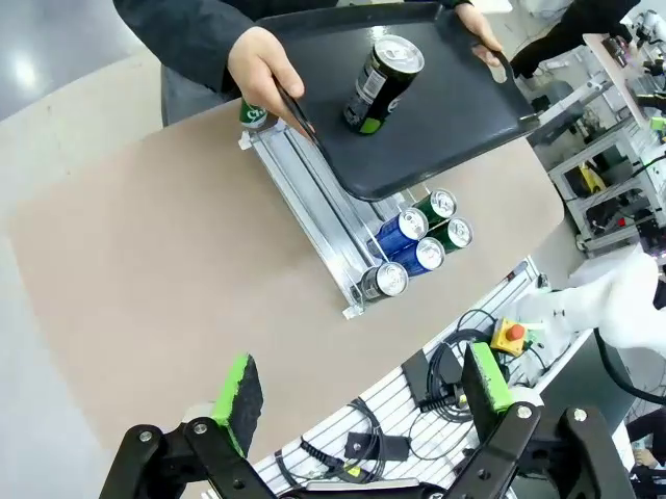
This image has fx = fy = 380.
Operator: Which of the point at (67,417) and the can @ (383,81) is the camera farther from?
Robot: Comparing the point at (67,417) with the can @ (383,81), the object at greater depth is the point at (67,417).
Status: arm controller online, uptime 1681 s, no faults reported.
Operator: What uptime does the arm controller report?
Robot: The arm controller reports an uptime of 1681 s.
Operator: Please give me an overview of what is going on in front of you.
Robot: A person in dark sleeves is holding a black tray with a dark can on it above a beige table. Beneath the tray is a metal rack holding several blue, green and dark cans, and your gripper with green-padded fingers is at the bottom of the view. Cables, a yellow box with a red button and other lab equipment can be seen around the table.
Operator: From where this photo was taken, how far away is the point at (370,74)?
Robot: Along the camera's viewing axis, the point at (370,74) is 370 mm out.
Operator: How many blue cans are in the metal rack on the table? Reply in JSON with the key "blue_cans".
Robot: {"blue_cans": 2}
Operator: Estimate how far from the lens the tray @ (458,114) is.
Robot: The tray @ (458,114) lies at roughly 506 mm from the camera.
